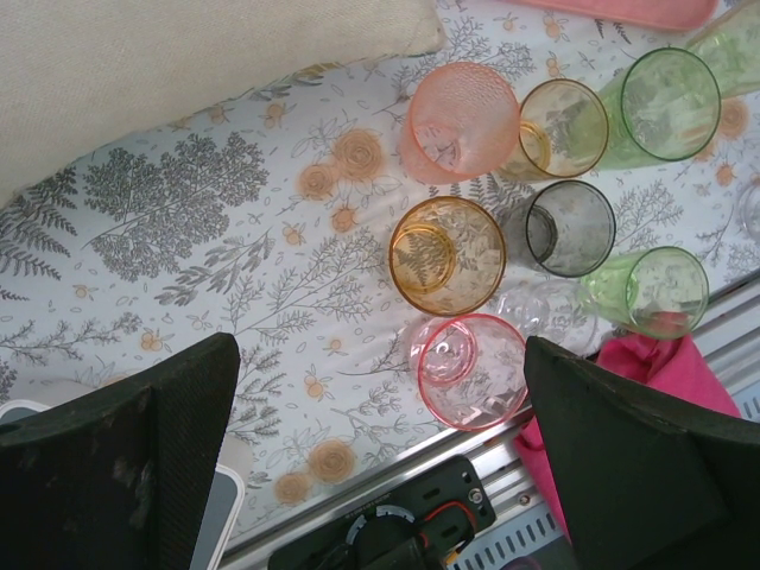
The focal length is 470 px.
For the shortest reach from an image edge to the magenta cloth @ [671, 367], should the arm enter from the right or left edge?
right
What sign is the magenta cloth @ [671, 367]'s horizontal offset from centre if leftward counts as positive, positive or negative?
negative
